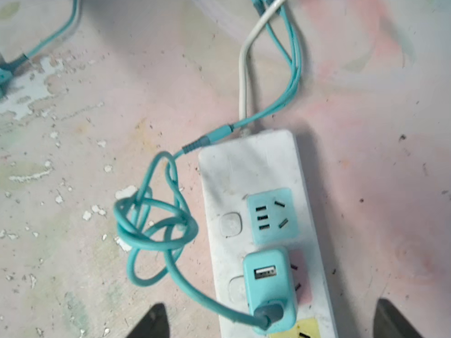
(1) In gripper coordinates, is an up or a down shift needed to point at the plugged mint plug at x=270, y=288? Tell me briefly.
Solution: The gripper should go down.
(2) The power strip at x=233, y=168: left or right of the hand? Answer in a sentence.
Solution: The lateral correction needed for the power strip at x=233, y=168 is to the left.
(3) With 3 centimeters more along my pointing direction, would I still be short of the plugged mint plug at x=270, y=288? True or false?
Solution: true
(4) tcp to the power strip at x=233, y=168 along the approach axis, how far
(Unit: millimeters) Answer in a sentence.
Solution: Measured along the approach axis, the fingertips are short of the power strip at x=233, y=168 by 141 millimeters.
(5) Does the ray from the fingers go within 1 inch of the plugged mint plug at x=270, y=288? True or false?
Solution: false
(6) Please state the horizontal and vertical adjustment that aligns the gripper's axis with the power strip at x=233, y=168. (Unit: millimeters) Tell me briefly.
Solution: You'd move 25 millimeters to the left and 38 millimeters down.
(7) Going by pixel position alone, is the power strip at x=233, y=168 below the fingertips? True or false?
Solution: False.
